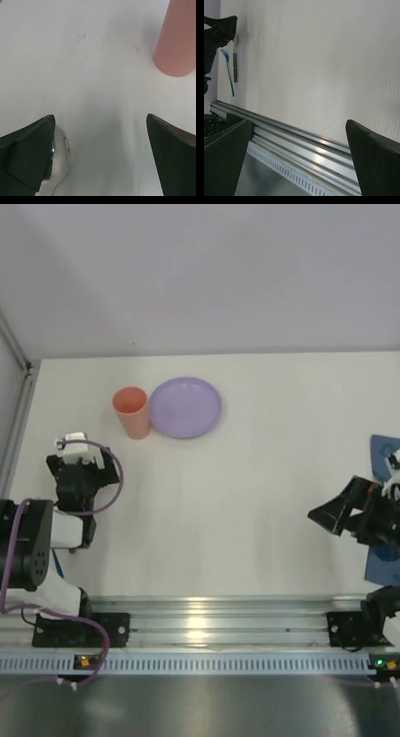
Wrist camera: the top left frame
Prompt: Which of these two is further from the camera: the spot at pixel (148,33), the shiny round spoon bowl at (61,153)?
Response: The spot at pixel (148,33).

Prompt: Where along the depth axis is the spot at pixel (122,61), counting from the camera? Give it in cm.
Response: 23.6 cm.

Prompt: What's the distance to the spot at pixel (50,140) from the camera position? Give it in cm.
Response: 13.7 cm.

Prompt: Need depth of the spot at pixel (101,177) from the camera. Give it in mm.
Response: 170 mm.

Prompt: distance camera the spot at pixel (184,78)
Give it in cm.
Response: 22.3 cm.

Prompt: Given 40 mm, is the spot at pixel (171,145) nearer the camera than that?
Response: No.

